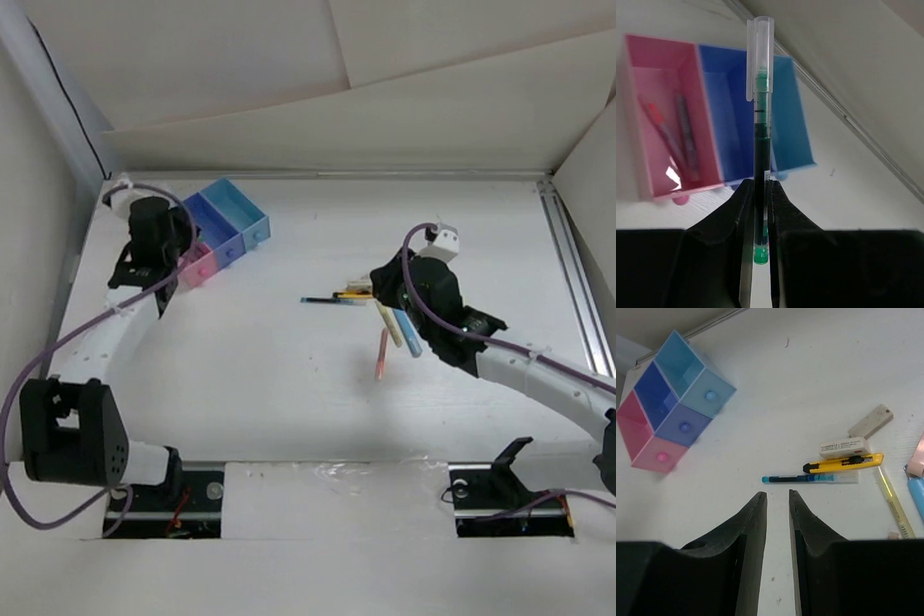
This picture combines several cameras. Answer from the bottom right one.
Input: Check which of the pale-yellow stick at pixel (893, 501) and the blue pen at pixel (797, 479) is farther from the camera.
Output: the blue pen
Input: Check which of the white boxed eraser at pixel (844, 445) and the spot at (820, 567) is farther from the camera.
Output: the white boxed eraser at pixel (844, 445)
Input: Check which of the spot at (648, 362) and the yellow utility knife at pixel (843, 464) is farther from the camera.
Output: the spot at (648, 362)
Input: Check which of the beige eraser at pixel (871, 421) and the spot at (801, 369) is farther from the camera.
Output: the spot at (801, 369)
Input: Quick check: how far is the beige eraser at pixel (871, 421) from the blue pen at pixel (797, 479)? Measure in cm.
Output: 12.0 cm
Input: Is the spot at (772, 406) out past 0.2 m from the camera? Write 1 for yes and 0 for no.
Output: 1
